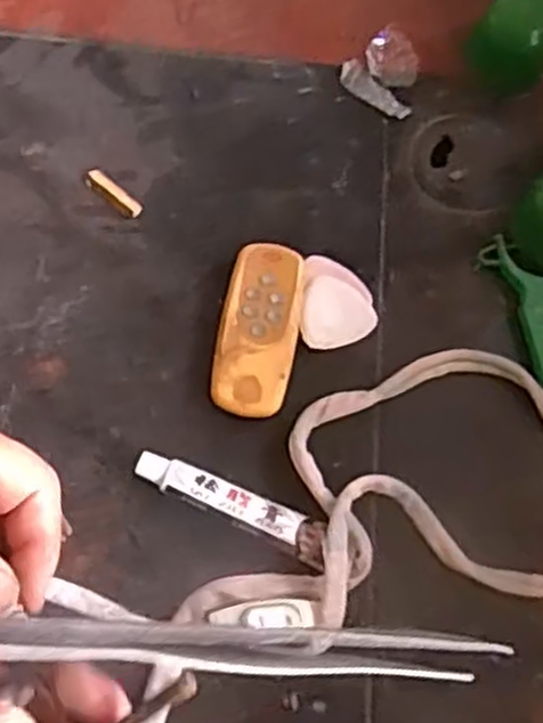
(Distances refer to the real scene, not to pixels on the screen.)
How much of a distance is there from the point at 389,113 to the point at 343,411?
0.655ft

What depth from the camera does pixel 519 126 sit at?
55.2cm

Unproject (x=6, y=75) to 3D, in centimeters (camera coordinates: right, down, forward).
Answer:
(-16.9, -18.2, 52.4)

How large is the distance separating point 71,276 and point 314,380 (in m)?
0.157

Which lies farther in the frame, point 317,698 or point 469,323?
point 469,323

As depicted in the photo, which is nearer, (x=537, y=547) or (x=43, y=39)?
(x=537, y=547)

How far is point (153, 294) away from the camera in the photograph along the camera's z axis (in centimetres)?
50.0

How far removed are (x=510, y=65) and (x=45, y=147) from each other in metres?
0.297

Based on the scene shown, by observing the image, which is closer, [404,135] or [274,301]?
[274,301]

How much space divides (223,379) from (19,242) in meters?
0.150

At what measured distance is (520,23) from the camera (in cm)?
53.6

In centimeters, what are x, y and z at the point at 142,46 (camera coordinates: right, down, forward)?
(-8.4, -20.5, 54.2)

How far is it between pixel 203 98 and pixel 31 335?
19.0cm

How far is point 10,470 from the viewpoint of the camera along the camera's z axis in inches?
11.52

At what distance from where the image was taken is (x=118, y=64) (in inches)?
21.16

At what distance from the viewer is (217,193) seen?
1.698 ft

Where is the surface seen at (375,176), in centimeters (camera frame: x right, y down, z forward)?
(6.4, -11.6, 53.6)

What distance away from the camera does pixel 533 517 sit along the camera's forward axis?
483 mm

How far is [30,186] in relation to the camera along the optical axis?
508 millimetres

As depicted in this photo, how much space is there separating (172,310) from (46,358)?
0.260 ft

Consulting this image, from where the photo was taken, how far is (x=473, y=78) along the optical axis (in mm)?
556
